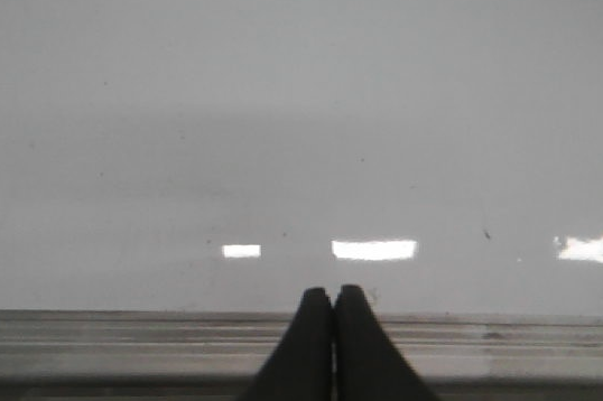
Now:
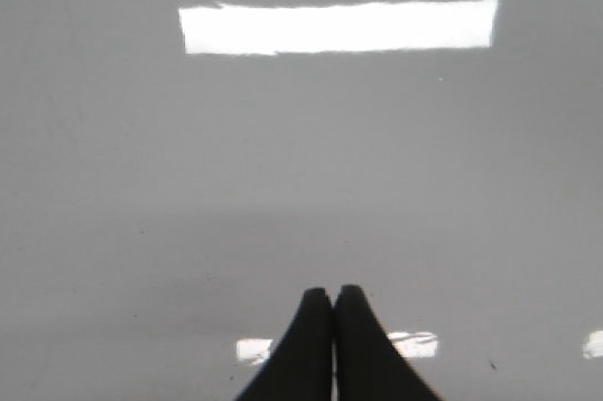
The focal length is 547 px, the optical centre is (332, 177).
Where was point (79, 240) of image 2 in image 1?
[31, 90]
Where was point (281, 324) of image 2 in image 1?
[263, 189]
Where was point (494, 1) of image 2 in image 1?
out of view
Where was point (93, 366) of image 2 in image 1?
[55, 228]
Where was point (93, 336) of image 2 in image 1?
[54, 196]
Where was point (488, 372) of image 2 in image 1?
[483, 244]
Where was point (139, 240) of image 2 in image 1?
[101, 92]
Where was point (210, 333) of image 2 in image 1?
[184, 197]
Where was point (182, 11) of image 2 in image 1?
out of view
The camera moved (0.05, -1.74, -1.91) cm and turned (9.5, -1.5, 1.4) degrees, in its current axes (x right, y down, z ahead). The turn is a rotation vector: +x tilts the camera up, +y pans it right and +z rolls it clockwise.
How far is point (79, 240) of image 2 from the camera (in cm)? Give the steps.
In image 1: (31, 90)
Lens distortion: small
Without the rotation = (31, 90) rotated by (-9.5, 1.5, -1.4) degrees = (52, 189)
Parallax in y = 189 − 240 = -51 px
Pixels from centre = 189 − 177 = 12 px
Depth = (focal length × move down − pixels from centre × move ahead) ÷ parallax = (547 × (-1.74) − 12 × (-1.91)) ÷ (-51) = (-951.78 − (-22.92)) ÷ (-51) = -928.86 ÷ (-51) = 18.2 cm
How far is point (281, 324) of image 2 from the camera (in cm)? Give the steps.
In image 1: (263, 189)
Lens distortion: small
Without the rotation = (263, 189) rotated by (-9.5, 1.5, -1.4) degrees = (278, 282)
Parallax in y = 282 − 324 = -42 px
Pixels from centre = 282 − 177 = 105 px
Depth = (focal length × move down − pixels from centre × move ahead) ÷ parallax = (547 × (-1.74) − 105 × (-1.91)) ÷ (-42) = (-951.78 − (-200.55)) ÷ (-42) = -751.23 ÷ (-42) = 17.9 cm
